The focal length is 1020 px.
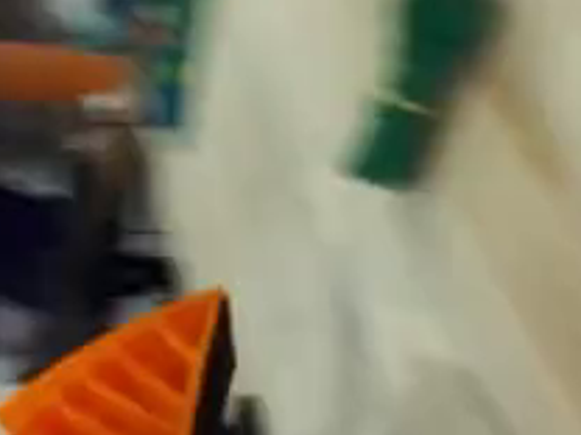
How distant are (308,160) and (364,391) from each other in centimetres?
13.4

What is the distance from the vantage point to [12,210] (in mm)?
2244

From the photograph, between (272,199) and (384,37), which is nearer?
(384,37)

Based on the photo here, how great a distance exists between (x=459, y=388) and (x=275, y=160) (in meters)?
0.245

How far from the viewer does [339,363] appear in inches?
19.19

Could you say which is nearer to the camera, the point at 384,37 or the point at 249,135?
the point at 384,37

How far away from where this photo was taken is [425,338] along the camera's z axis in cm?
40.1

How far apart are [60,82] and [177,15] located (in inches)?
39.42

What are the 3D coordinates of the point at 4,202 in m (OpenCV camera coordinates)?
(-0.588, -0.029, 2.240)

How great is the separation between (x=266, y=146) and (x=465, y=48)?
24.5cm

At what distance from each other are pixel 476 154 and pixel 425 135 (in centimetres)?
3.4

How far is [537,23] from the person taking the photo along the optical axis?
1.099 feet

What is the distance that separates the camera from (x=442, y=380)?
387mm

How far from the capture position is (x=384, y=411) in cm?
43.7

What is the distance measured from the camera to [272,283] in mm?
583

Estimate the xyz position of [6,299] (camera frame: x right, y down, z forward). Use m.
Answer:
(-0.613, 0.184, 2.341)

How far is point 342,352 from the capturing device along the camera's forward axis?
1.587ft

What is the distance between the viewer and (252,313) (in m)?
0.616

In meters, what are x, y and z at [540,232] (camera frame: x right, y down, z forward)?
(0.081, 0.005, 0.326)
